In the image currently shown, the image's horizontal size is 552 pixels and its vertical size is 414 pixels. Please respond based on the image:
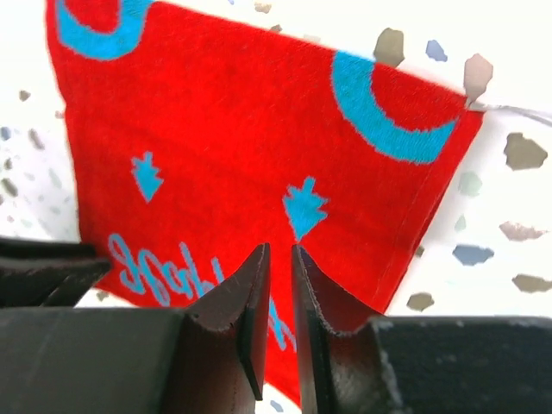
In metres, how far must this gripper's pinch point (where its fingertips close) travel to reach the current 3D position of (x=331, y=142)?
0.070

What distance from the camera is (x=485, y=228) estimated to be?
172 mm

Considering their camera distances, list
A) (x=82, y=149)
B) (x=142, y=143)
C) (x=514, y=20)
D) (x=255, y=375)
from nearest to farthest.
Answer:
(x=255, y=375)
(x=514, y=20)
(x=142, y=143)
(x=82, y=149)

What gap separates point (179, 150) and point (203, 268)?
0.292ft

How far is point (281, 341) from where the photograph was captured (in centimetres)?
25.1

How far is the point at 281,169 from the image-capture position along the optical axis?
19.9cm

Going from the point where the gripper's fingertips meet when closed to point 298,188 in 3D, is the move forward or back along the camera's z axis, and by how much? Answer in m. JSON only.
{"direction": "forward", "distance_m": 0.049}

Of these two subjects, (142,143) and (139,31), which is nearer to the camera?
(139,31)

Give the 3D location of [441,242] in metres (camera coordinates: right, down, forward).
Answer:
(0.086, 0.017, 0.183)

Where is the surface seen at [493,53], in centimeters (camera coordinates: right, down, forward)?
(9.1, -6.8, 14.5)

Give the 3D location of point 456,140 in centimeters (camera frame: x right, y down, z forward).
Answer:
(8.3, -3.4, 16.0)

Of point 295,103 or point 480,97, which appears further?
point 295,103

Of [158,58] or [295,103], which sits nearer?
[295,103]

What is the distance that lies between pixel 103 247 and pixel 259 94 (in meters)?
0.202

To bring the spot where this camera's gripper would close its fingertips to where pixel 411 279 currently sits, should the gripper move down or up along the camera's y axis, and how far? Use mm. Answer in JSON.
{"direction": "down", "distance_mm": 21}

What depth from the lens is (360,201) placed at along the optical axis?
0.187m

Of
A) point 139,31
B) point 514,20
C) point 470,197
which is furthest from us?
point 139,31

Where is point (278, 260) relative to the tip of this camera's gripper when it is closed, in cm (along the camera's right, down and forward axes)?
(-0.2, 1.3, 7.4)

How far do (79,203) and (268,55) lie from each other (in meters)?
0.213

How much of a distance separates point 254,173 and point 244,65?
0.062 meters

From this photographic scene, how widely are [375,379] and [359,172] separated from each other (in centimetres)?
15.8

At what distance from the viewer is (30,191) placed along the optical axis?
31.7 centimetres

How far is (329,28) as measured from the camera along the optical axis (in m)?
0.166

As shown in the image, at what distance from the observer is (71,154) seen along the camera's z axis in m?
0.273

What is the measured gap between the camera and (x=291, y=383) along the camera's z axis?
0.267m

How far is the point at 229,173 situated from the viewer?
214 mm

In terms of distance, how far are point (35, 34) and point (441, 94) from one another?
0.907ft
